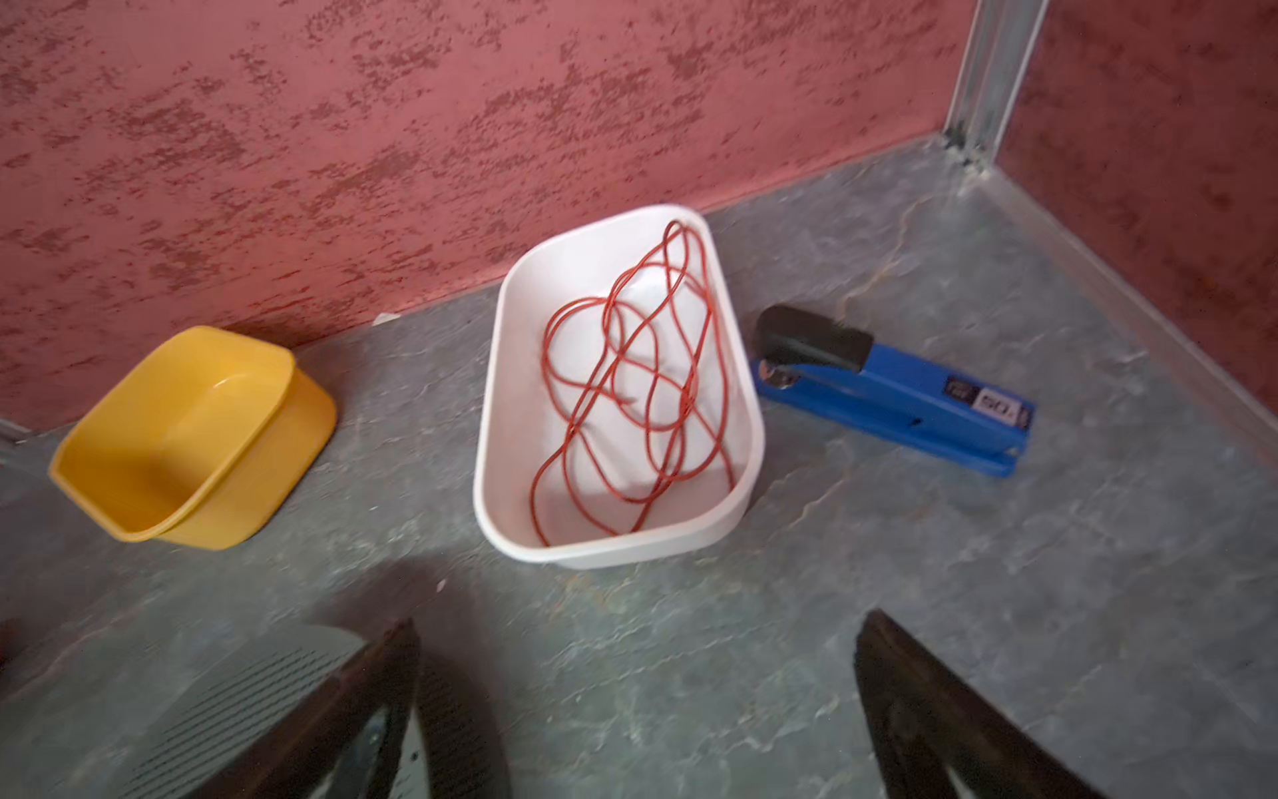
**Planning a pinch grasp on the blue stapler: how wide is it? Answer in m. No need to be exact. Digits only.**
0.05

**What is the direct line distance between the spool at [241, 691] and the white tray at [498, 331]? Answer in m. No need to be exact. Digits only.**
0.23

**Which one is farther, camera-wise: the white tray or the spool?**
white tray

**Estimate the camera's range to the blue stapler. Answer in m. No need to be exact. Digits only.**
0.24

